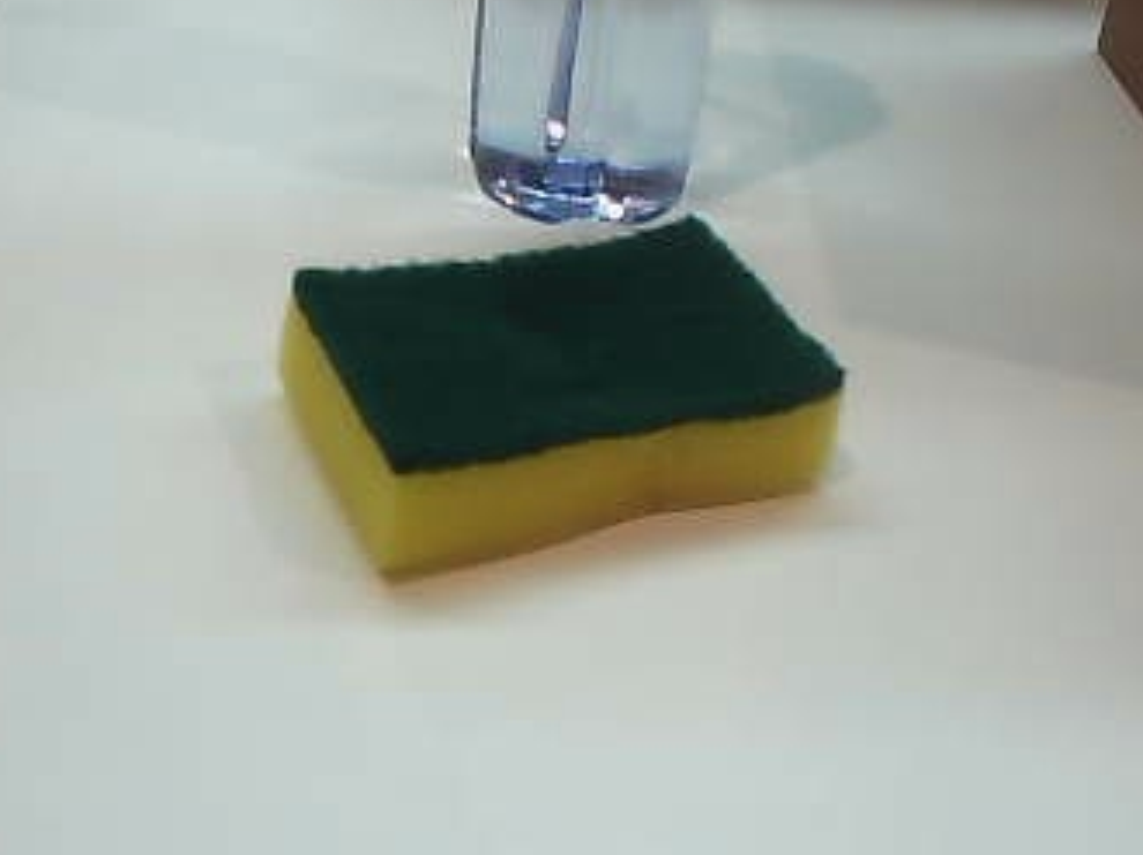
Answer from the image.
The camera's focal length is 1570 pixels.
Give three numbers, x, y, z, in cm: the position of the sponge relative to the camera, with axes x right, y down, z forward.
(-1.3, -1.0, 31.8)
